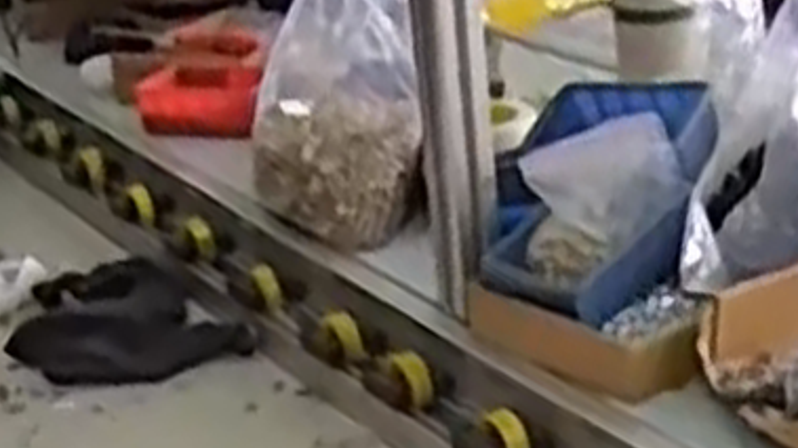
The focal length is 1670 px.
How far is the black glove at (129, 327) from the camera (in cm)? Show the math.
Endpoints: (5, 351), (255, 342)
Real size ~ 22.6 cm
Size in the image = sqrt((255 - 5)**2 + (351 - 342)**2) = 250 px
Depth = focal length * real size / size in the image = 1670 * 22.6 / 250 = 151.0 cm
